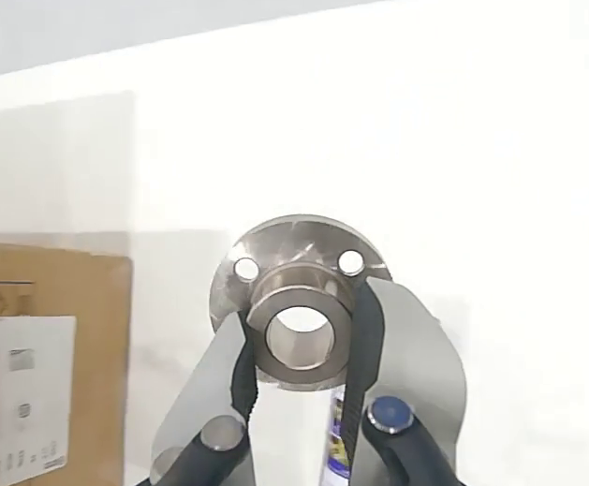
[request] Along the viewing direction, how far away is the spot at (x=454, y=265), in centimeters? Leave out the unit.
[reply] 32.1
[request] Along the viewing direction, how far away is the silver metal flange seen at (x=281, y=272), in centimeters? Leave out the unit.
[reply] 12.6
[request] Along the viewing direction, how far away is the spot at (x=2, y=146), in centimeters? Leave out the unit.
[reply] 53.5
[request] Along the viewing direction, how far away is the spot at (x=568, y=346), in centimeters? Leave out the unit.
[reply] 28.6
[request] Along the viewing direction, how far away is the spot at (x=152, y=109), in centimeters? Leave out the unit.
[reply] 44.1
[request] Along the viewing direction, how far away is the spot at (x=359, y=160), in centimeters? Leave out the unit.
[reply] 35.6
